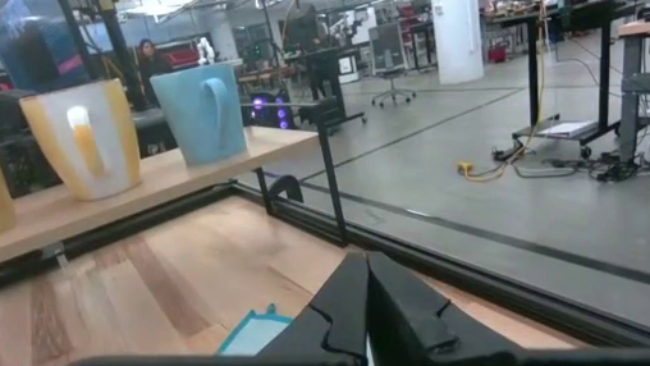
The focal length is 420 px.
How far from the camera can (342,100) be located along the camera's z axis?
5259mm

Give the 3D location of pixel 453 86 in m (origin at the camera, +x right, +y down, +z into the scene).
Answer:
(1.808, -1.357, 5.902)

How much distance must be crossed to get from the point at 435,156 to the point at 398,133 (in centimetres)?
99.6

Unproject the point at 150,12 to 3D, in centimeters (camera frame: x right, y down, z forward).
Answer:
(-203.8, -198.6, 485.5)

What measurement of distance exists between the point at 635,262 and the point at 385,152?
248.0cm

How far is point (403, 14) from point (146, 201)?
5.92m

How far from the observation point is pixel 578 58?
16.283 ft

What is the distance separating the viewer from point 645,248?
182.4cm

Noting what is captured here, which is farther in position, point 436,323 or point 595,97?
point 595,97

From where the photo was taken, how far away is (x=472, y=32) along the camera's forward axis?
5.44 m

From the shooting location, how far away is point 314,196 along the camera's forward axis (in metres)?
3.37

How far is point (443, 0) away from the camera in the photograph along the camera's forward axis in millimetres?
5401

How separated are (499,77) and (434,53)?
3.157 ft

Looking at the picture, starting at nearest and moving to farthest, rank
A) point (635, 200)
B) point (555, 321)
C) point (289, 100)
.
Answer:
1. point (555, 321)
2. point (635, 200)
3. point (289, 100)

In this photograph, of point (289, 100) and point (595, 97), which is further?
point (289, 100)

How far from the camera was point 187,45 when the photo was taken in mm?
5084

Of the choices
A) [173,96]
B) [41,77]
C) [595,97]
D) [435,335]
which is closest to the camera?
[435,335]

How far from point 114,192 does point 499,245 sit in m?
2.05

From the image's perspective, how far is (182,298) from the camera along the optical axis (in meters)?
0.48

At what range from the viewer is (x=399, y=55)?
5.74 metres

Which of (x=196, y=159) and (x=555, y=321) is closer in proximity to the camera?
(x=555, y=321)

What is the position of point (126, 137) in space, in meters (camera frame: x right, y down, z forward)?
(-0.189, -0.043, 0.392)

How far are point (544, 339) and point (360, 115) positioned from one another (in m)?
5.25
